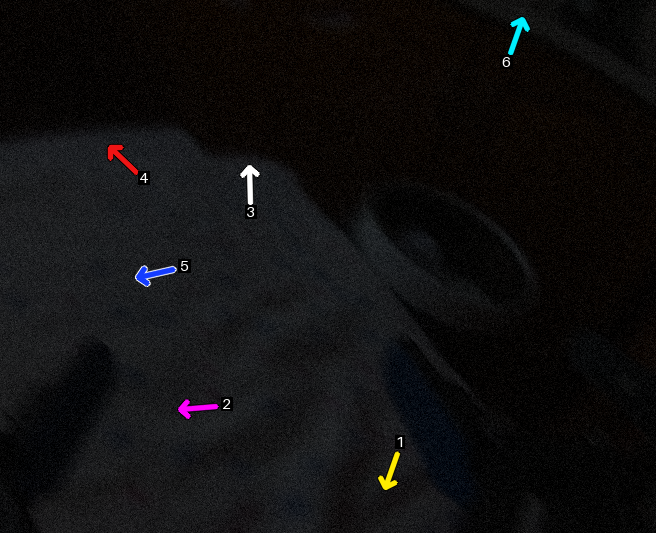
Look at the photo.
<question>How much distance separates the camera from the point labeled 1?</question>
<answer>Roughly 7.7 in.</answer>
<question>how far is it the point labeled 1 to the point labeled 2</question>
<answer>approx 4.9 in</answer>
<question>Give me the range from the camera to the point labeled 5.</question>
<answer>Roughly 10.1 in.</answer>
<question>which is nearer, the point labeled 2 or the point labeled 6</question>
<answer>It's the point labeled 2.</answer>
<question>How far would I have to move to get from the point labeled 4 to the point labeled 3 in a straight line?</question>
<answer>Around 9.7 in, point to point.</answer>
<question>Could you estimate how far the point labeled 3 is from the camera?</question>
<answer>16.5 in.</answer>
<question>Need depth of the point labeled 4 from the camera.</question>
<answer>I'd estimate 19.2 in.</answer>
